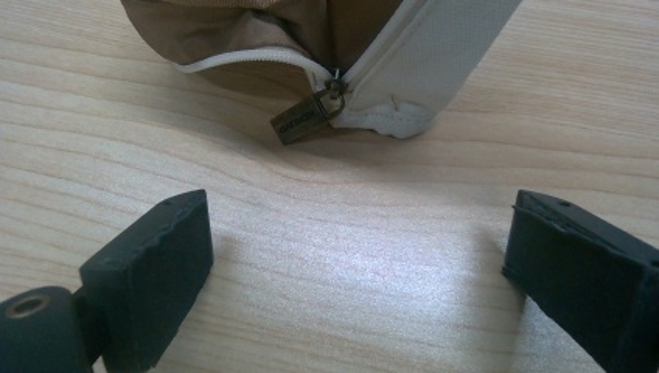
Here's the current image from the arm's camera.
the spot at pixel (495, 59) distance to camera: 0.137 m
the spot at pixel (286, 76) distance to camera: 0.134 m
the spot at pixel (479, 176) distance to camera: 0.113 m
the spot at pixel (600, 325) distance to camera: 0.063 m
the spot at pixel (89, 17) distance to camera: 0.152 m
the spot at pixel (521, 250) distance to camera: 0.081 m
